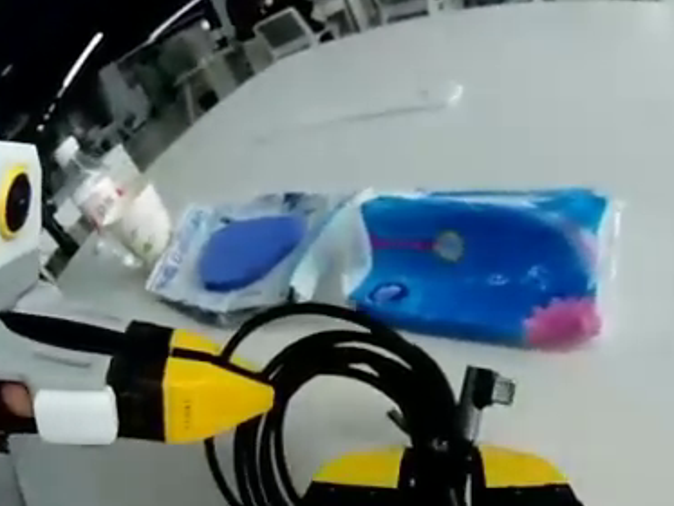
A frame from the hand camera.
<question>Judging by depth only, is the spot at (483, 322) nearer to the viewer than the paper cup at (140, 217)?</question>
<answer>yep</answer>
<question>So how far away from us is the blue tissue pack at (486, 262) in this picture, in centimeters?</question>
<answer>18.6</answer>
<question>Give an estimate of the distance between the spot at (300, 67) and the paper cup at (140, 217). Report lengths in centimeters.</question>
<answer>65.0</answer>
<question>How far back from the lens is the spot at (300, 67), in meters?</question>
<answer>0.840</answer>
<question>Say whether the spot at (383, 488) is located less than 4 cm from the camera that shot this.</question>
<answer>nope</answer>
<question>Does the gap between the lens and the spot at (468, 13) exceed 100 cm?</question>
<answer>nope</answer>
